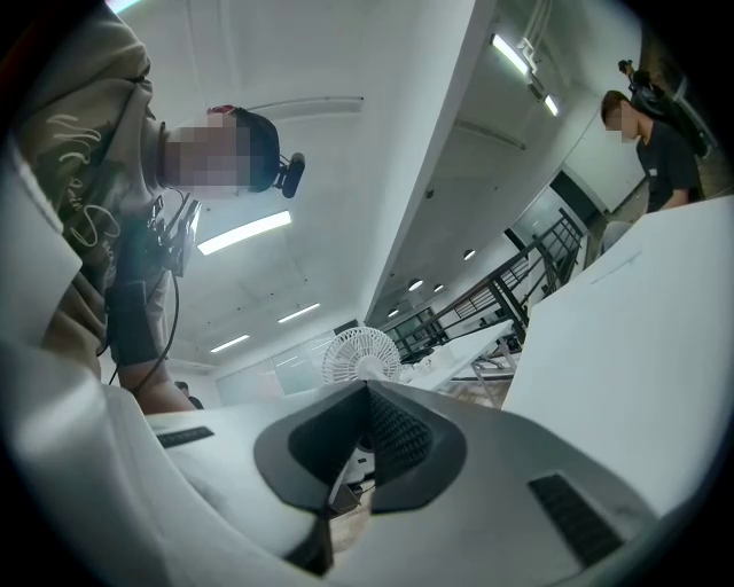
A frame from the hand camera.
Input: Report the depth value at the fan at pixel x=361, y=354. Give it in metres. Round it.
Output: 0.3
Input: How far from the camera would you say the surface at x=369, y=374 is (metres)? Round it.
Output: 0.3
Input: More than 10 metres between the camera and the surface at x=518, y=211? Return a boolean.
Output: false
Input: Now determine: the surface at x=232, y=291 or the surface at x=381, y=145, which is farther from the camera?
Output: surface at x=232, y=291
